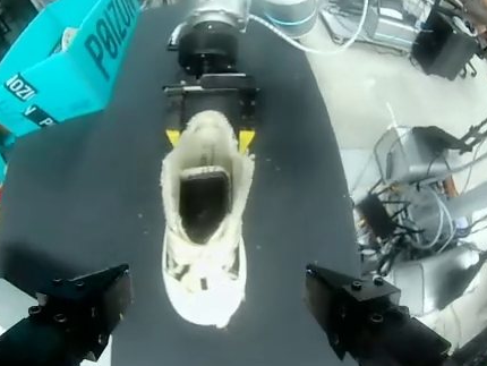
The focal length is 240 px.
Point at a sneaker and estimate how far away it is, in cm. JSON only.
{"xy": [205, 172], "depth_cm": 24.7}
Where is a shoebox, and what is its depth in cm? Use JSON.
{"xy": [42, 85], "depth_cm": 30.7}
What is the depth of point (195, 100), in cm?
37.5
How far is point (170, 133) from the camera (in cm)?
31.8
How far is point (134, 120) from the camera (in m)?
0.386
